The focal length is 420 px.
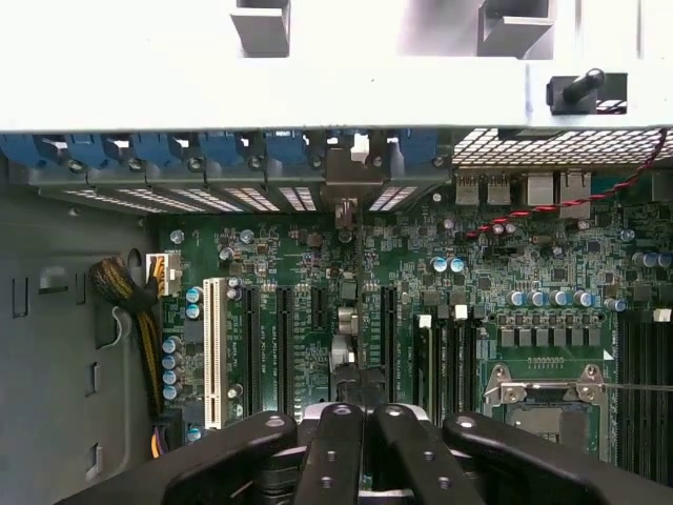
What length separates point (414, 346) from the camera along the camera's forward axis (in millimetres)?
246

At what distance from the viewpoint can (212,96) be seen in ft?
0.32

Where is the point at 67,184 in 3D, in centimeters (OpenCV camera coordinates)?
(-9.2, -2.5, 14.0)

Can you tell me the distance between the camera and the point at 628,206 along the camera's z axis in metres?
0.25

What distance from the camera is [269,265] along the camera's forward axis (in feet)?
0.81

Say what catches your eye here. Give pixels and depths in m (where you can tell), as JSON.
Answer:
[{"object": "CPU socket", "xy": [542, 395], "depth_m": 0.246}, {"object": "gpu", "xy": [358, 317]}]

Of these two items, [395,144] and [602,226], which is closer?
[395,144]

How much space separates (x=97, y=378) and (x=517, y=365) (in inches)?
8.99

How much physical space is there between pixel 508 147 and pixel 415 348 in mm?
126

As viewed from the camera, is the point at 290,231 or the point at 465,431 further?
the point at 290,231

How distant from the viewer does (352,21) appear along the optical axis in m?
0.26

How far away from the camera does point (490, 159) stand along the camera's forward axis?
0.20 metres

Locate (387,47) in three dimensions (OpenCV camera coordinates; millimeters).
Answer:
(33, -134, 262)

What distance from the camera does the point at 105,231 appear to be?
0.20m

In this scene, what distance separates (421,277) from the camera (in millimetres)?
248

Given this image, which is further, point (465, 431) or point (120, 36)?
point (120, 36)

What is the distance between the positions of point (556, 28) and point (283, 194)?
9.09 inches

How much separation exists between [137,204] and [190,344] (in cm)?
9.3
